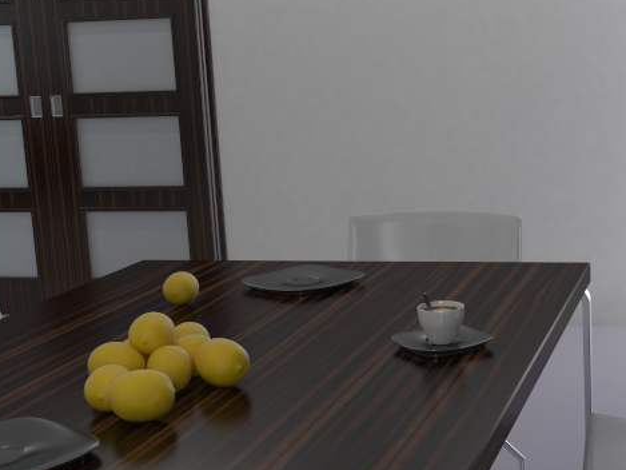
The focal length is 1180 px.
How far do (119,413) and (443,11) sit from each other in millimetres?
3707

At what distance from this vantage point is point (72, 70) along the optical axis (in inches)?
229

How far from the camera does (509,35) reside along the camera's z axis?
5.04m

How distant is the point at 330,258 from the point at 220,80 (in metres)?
0.95

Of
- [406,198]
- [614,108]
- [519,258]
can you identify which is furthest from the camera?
[406,198]

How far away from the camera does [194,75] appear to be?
18.3 ft

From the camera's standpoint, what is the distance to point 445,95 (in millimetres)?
5178

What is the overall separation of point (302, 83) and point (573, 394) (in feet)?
6.53

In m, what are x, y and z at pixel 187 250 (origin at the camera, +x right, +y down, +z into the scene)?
(-0.59, 0.07, 5.78)

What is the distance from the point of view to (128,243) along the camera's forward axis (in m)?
5.88

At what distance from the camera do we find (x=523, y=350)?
1.97m

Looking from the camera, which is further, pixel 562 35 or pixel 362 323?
pixel 562 35

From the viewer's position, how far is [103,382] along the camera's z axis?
1774mm

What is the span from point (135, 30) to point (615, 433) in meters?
3.86

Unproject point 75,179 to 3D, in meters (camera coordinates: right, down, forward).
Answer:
(-1.13, -0.27, 5.89)

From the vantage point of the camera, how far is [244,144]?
554 cm

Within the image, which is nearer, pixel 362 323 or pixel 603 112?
pixel 362 323

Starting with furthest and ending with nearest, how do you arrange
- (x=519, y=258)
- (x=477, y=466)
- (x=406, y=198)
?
(x=406, y=198)
(x=519, y=258)
(x=477, y=466)

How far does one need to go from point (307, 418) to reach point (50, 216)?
4465mm

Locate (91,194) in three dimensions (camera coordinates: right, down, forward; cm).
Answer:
(-106, -20, 588)

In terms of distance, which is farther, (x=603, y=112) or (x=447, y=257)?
(x=603, y=112)

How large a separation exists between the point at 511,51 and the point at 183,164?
5.43 ft

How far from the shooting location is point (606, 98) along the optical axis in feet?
16.2
